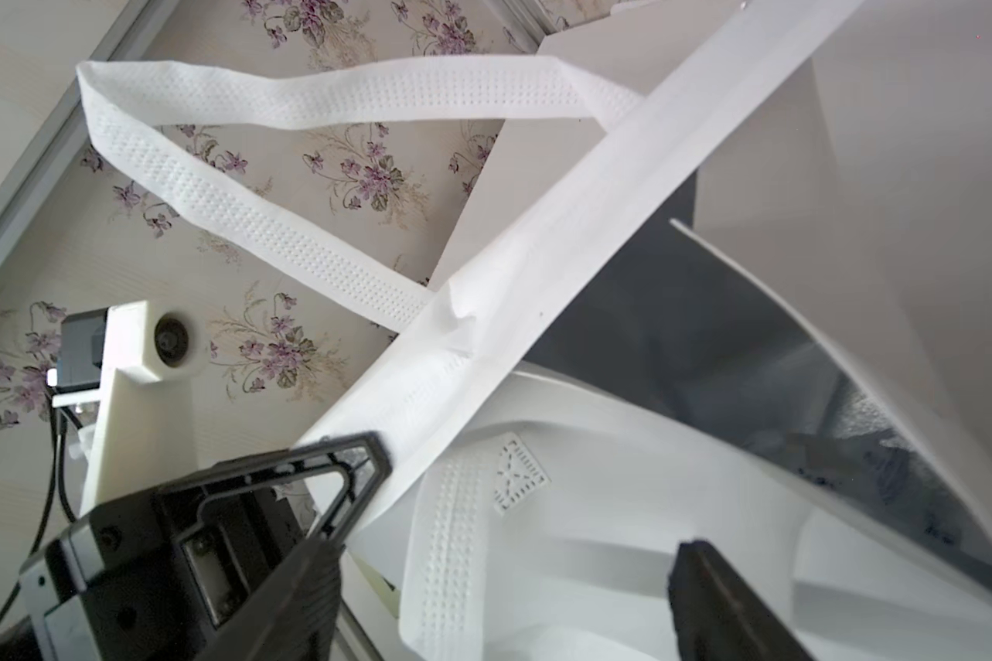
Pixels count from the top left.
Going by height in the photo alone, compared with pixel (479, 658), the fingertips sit higher.
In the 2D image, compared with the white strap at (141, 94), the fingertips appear lower.
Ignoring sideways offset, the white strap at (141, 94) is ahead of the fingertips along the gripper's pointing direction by 3.6 inches.
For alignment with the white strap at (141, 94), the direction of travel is left.
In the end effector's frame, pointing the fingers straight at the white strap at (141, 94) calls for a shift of 4.1 inches left and 2.5 inches up.
